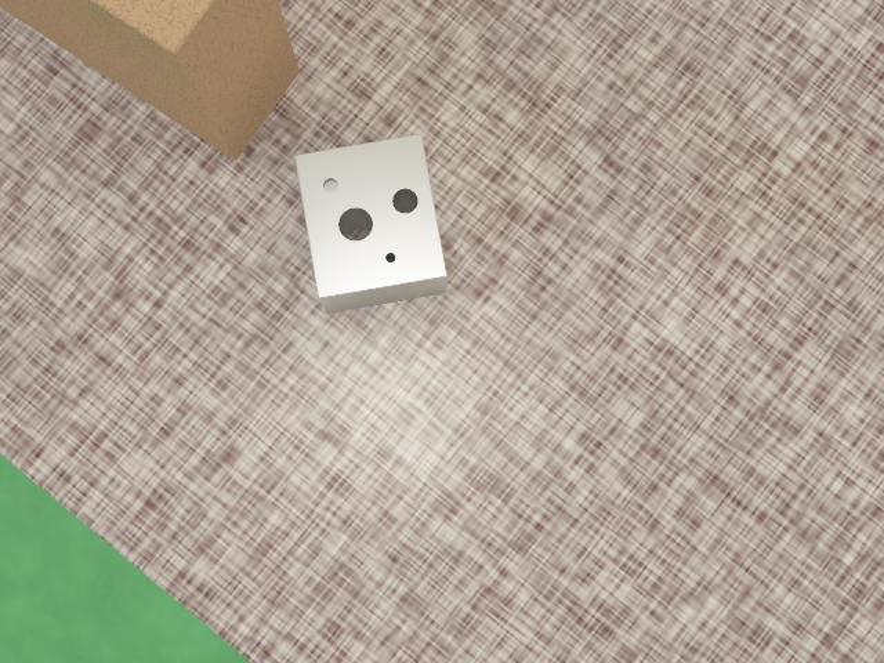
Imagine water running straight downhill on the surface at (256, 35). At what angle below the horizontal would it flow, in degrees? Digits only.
90
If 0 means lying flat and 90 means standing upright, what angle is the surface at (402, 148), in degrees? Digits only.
0
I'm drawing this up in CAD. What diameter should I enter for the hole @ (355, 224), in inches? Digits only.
0.5
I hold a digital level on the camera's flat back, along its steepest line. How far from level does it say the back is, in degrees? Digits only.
8
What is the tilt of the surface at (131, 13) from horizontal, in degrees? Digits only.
1
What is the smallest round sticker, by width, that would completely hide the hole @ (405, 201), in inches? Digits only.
0.4
